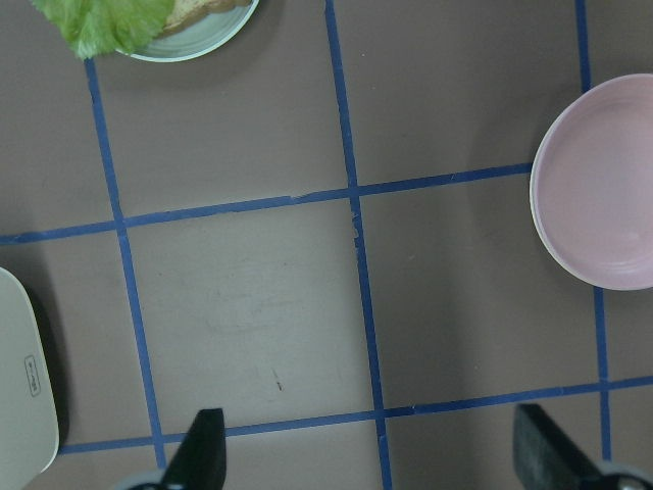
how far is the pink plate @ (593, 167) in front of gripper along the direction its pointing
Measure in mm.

321 millimetres

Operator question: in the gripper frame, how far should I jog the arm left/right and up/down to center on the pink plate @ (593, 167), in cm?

right by 25.1 centimetres and up by 10.3 centimetres

